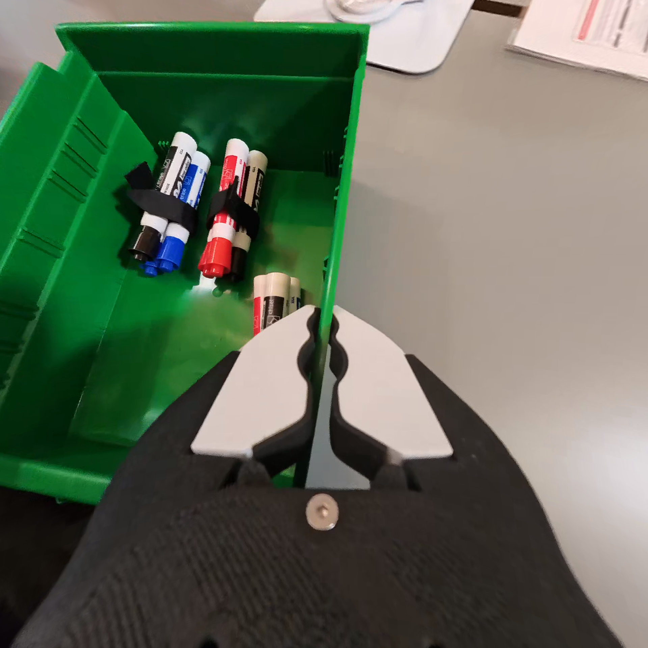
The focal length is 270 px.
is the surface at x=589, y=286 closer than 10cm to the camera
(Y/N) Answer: N
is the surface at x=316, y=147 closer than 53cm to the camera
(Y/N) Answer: Y
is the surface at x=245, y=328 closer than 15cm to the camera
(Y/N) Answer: N
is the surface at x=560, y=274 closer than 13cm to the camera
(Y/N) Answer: N
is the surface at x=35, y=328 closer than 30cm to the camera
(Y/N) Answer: Y
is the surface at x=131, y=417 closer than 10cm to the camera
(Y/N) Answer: N
